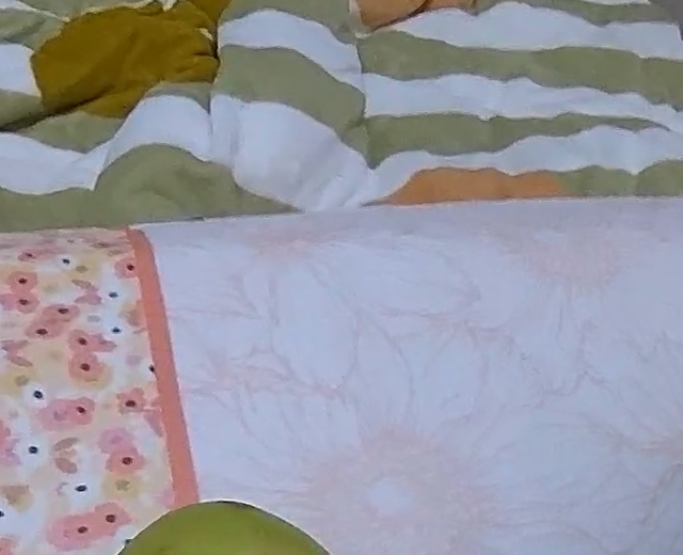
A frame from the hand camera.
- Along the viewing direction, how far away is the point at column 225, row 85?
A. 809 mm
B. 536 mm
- B
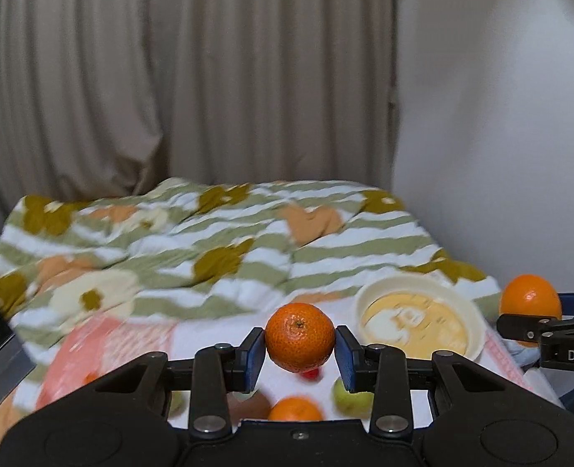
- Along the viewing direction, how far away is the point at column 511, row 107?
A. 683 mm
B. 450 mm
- A
